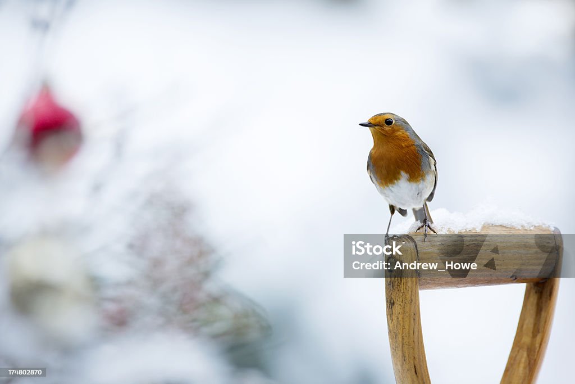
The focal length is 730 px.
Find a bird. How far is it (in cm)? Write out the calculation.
Position in the image: (402, 167)
Edges: (382, 113), (425, 239)
Span in the image = √((425 - 382)² + (239 - 113)²) = 133 px
Real span ≈ 10.4 cm
Depth = focal length · real span / span in the image = 730 · 10.4 / 133 = 57.1 cm
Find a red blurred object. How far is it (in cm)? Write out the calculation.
Position in the image: (49, 129)
Edges: (35, 97), (64, 163)
Span in the image = √((64 - 35)² + (163 - 97)²) = 72 px
Real span ≈ 7.0 cm
Depth = focal length · real span / span in the image = 730 · 7.0 / 72 = 71.0 cm
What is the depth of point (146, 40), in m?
0.92
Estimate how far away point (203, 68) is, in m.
0.94
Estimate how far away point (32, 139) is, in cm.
69.3
